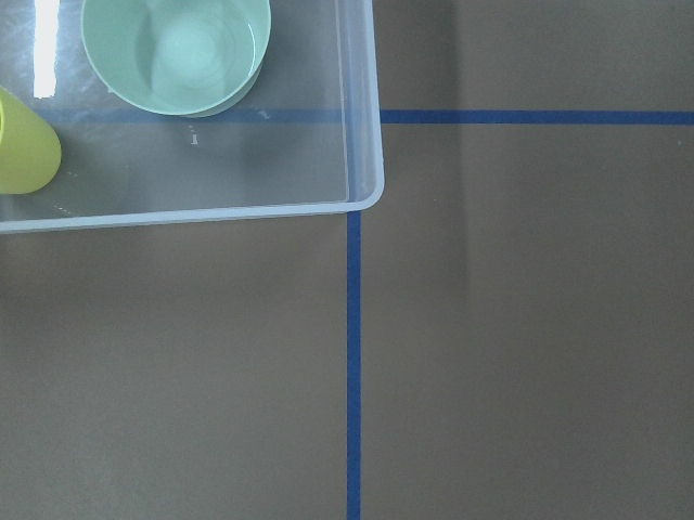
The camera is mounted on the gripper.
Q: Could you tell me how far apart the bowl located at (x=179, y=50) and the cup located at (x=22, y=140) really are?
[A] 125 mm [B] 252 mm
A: A
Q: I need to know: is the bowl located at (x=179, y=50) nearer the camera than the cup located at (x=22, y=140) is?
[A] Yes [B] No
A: B
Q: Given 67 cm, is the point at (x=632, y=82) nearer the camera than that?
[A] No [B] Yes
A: B
